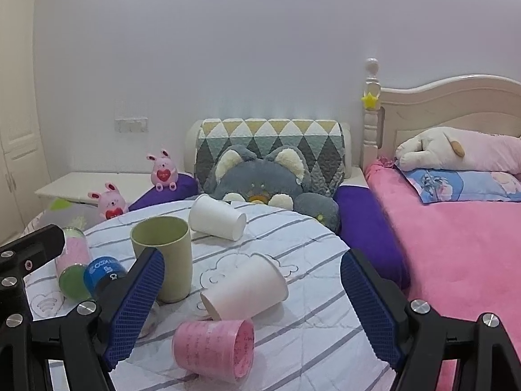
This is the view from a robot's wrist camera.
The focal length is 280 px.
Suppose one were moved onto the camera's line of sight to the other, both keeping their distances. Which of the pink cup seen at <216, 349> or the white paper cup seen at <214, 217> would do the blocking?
The pink cup.
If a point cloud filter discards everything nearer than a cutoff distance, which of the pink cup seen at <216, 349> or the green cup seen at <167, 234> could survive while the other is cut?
The green cup.
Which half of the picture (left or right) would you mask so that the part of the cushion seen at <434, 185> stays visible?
Left.
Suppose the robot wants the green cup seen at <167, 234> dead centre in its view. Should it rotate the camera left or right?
Left.
